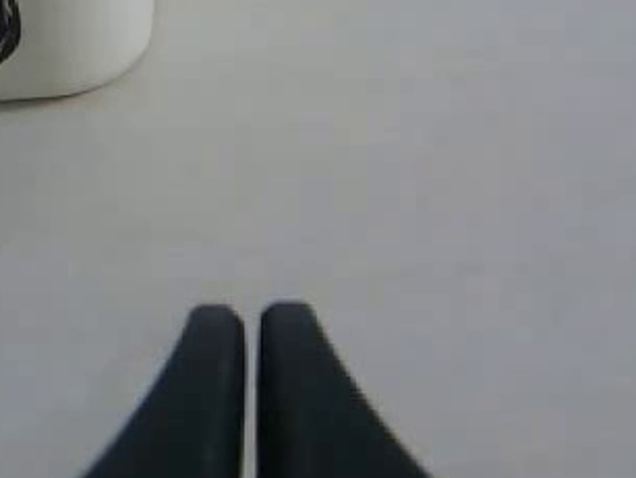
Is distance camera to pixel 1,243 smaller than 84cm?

Yes.

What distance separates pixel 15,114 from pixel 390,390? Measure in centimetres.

About 22.4cm.

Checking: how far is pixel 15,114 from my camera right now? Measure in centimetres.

About 45.5cm.

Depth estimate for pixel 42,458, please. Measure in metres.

About 0.322m.

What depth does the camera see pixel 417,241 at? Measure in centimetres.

About 38.9cm.

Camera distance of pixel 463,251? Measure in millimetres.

About 385mm.

